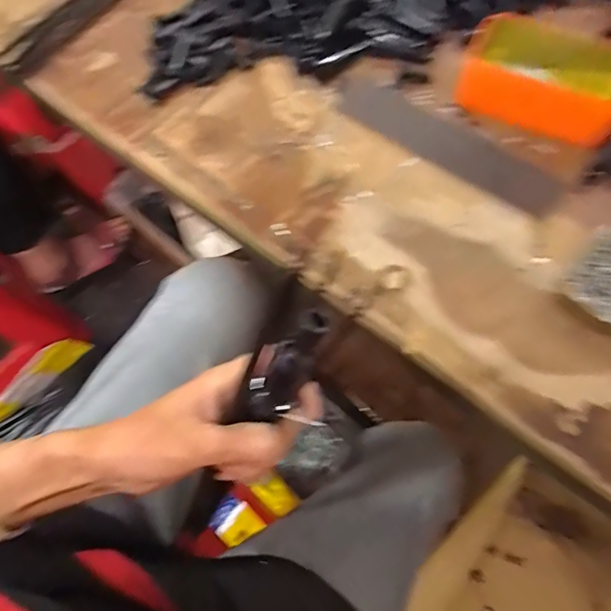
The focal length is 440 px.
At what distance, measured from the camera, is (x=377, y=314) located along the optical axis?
0.361 metres

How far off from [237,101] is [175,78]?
6.6 cm

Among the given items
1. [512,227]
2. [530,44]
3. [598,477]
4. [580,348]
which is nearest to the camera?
[598,477]

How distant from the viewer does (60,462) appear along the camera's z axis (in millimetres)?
274

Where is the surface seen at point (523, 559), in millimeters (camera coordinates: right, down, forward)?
(365, 425, 744)

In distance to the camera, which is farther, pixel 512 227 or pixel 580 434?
pixel 512 227

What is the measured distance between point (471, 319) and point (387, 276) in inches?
2.95

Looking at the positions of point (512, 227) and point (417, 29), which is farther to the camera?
point (417, 29)

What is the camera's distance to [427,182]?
0.401 metres

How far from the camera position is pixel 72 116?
0.450 meters

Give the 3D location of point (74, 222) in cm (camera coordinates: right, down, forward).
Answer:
(-63.2, -22.8, 121.8)

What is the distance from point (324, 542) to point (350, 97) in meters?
0.457

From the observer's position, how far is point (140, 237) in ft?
3.364

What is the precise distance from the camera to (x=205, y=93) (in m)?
0.451

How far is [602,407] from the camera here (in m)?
0.322

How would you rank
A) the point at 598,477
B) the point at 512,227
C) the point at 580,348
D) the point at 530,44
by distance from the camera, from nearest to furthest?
the point at 598,477 → the point at 580,348 → the point at 512,227 → the point at 530,44

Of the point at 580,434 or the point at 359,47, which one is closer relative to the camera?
the point at 580,434

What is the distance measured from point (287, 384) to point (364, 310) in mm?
156

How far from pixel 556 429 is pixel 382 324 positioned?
14.6 cm

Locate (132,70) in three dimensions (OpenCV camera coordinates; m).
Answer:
(-0.181, -0.244, 0.463)

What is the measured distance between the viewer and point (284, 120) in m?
0.435

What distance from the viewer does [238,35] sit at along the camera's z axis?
1.521ft

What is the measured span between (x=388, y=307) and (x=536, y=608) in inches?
26.09
